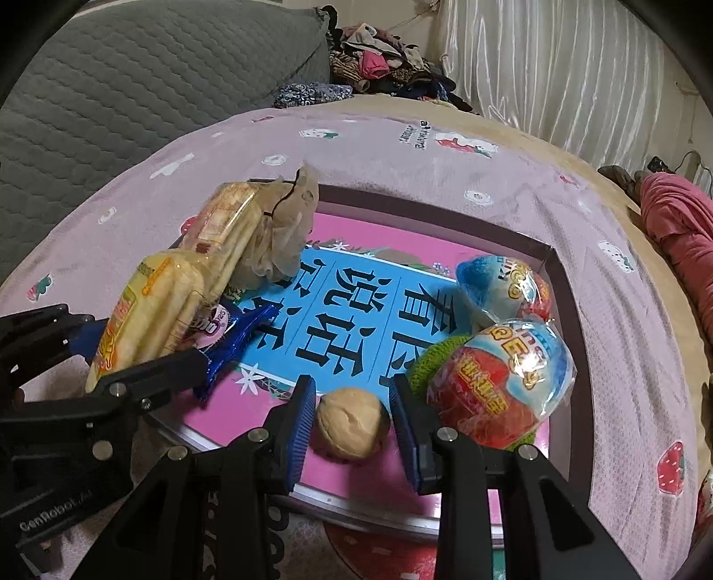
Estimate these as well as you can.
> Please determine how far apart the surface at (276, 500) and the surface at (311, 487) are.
Just about 19mm.
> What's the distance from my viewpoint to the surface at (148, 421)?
Close to 121mm.
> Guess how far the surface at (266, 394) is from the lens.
Looks like 140mm.
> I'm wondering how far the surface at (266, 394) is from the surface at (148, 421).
It's about 82mm.
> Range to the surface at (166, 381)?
87mm or so.
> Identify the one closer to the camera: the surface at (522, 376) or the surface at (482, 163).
The surface at (522, 376) is closer.
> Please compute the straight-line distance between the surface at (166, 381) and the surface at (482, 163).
They're about 493mm apart.
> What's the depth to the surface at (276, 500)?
Around 106mm.
